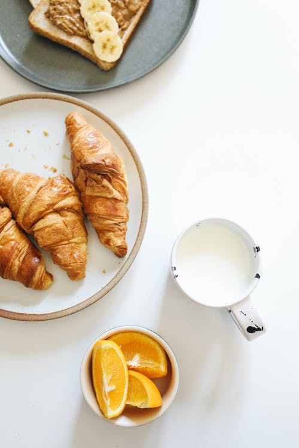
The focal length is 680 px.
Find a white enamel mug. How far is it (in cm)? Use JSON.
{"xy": [219, 270], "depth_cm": 65.9}
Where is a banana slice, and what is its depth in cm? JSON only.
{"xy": [108, 46], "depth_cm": 68.4}
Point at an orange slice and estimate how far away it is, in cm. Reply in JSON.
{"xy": [109, 377], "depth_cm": 62.5}
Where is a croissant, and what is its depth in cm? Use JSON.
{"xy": [100, 183], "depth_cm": 64.0}
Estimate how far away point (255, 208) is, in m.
0.709
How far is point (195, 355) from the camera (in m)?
0.687
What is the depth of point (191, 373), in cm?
68.6
